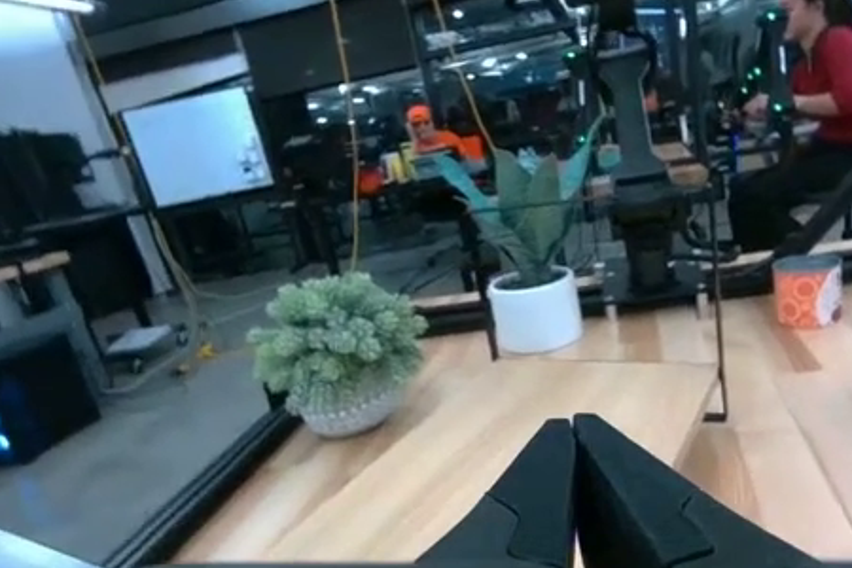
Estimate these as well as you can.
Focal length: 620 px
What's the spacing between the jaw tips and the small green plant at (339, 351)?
41.4 centimeters
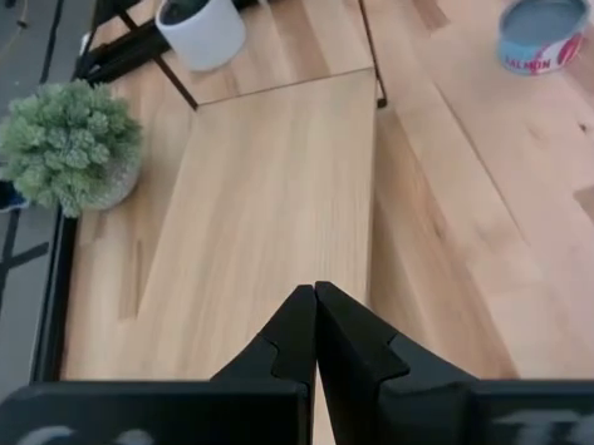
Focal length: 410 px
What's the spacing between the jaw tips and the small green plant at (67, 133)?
37.9 centimeters
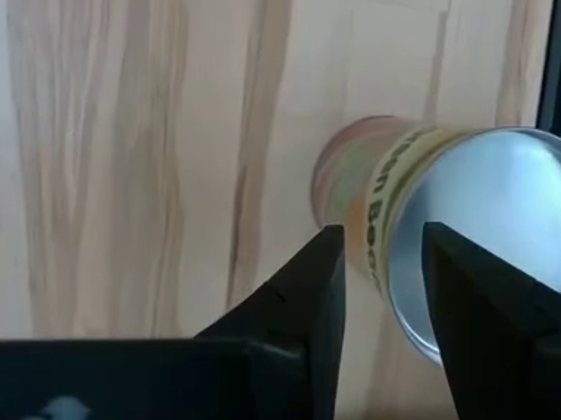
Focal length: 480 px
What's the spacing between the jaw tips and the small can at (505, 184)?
4.5 centimeters
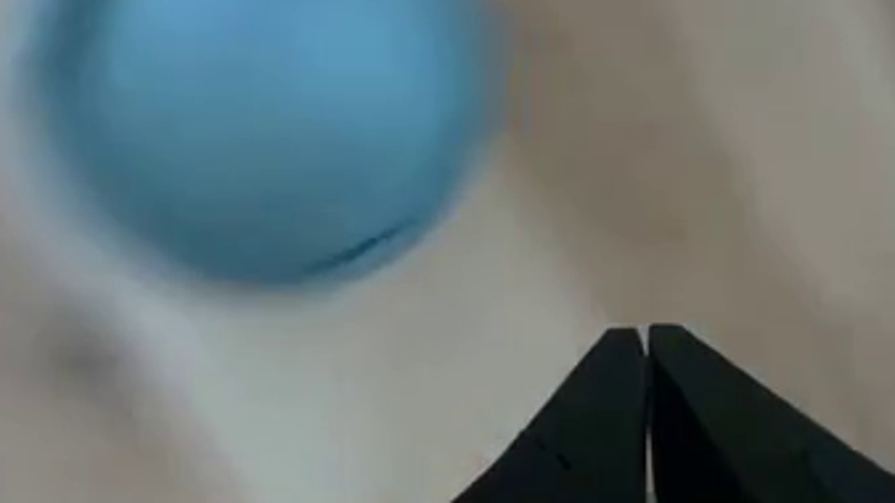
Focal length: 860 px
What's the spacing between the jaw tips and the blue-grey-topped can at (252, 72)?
10.8 centimeters
